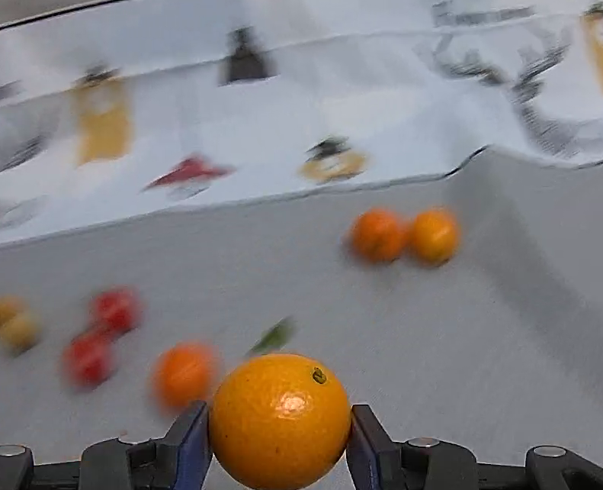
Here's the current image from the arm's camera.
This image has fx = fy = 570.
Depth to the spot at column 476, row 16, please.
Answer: 63.1 cm
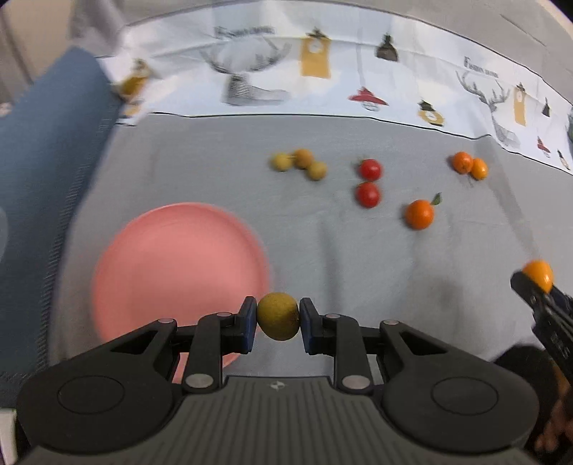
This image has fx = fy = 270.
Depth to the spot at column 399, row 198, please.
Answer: 34.8 cm
